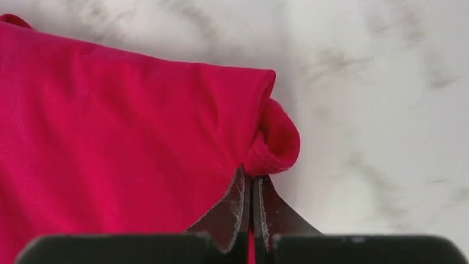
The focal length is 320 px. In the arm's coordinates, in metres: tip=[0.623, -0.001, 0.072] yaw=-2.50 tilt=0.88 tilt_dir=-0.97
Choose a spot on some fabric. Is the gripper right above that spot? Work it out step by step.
Fabric: pixel (123, 142)
Where the gripper would land: (249, 168)
Offset right in the picture ≈ -0.072 m
Offset up in the picture ≈ 0.016 m
Picture right, in the arm's axes = (cos(yaw), sin(yaw)) = (cos(-2.50), sin(-2.50)) = (-0.801, -0.598)
Picture up, in the arm's axes = (-sin(yaw), cos(yaw)) = (0.598, -0.801)
Move = offset right × picture right + offset up × picture up = -0.072 × (-0.801, -0.598) + 0.016 × (0.598, -0.801) = (0.067, 0.030) m
Target = tip + move = (0.623, -0.001) + (0.067, 0.030) = (0.690, 0.029) m
Length of the move = √(0.067² + 0.030²) = 0.073 m
Lined up (within 0.02 m)? 0.073 ≥ 0.02, so no
